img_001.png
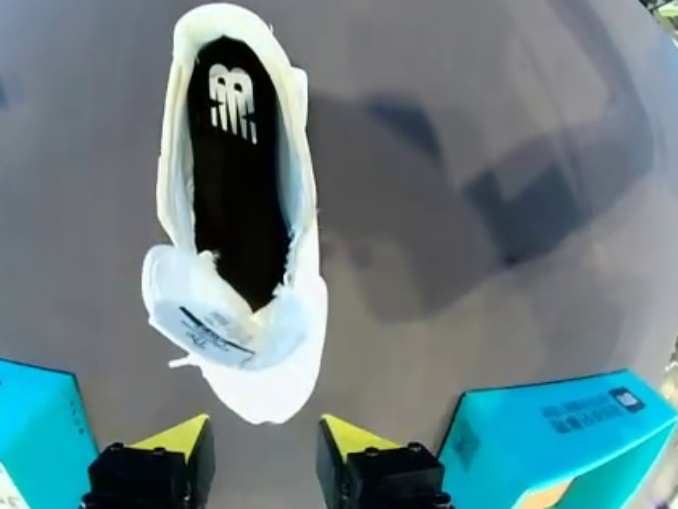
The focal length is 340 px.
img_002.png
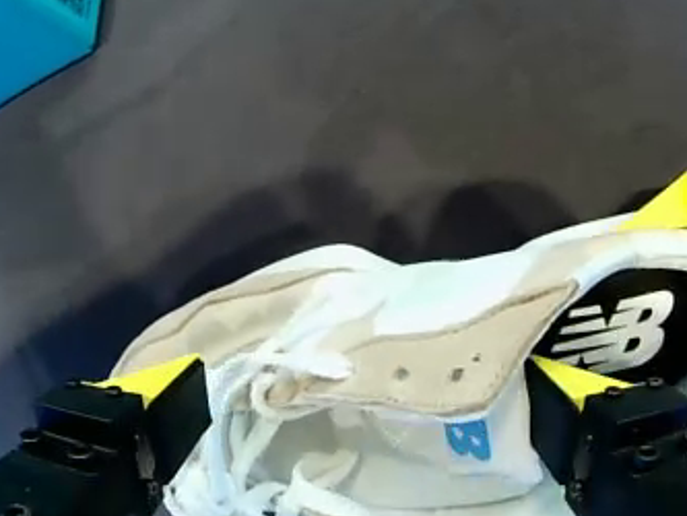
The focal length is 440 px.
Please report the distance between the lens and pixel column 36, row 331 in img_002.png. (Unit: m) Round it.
It's roughly 0.26 metres from the lens.

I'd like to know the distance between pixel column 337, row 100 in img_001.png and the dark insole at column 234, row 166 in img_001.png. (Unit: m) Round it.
Estimated: 0.10 metres.

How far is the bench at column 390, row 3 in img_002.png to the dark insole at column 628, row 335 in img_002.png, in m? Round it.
~0.20 metres

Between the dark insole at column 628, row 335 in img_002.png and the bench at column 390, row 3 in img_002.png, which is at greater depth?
The bench, it's more distant.

